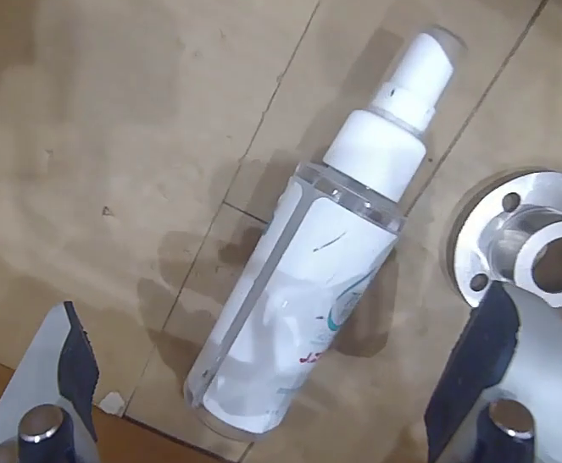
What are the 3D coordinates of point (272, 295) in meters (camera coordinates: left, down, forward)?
(0.004, 0.021, 0.125)

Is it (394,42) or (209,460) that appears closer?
(394,42)

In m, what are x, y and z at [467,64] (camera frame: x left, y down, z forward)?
(-0.060, -0.054, 0.140)

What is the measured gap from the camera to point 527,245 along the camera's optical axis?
12.8cm

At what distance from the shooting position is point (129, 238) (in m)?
0.16

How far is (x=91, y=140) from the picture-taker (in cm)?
14.9

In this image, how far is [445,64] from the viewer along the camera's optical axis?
0.12 metres

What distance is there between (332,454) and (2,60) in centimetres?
20.2

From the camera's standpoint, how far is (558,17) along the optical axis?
0.444 feet

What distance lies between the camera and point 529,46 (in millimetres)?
138

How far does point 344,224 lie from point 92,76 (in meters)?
0.10

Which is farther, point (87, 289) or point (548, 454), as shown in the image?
point (87, 289)

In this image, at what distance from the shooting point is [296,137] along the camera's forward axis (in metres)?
0.15

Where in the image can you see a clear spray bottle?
[308,256]

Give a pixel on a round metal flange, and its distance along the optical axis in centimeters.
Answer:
(531, 243), 12.8 centimeters

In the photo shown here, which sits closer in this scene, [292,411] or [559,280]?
[559,280]

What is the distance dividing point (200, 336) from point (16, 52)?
12.0 cm

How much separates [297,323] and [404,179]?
55 mm

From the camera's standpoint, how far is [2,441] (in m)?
0.08
